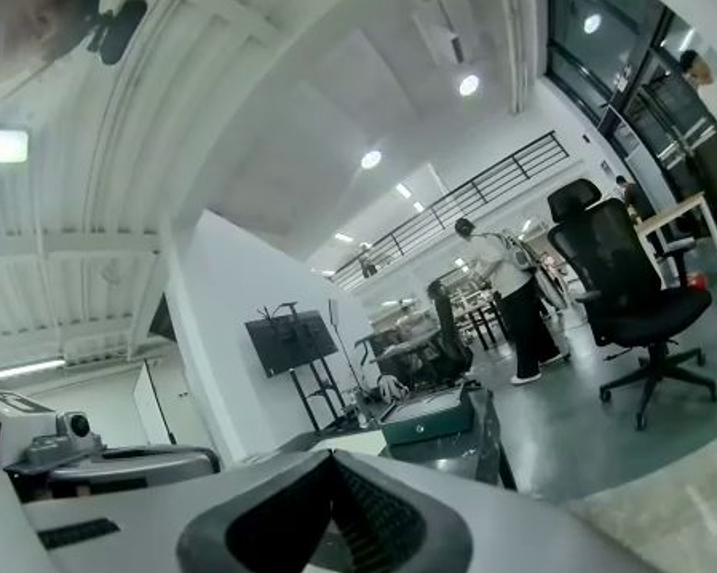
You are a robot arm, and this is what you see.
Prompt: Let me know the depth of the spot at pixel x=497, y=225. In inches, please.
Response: 209.5 in

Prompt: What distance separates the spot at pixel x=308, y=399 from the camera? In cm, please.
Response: 254.2 cm

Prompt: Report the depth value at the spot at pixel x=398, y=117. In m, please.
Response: 5.384 m

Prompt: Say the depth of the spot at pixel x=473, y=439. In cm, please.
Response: 45.6 cm

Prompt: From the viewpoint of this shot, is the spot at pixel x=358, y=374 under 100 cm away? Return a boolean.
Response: False

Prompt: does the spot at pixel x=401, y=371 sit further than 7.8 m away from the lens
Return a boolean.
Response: False

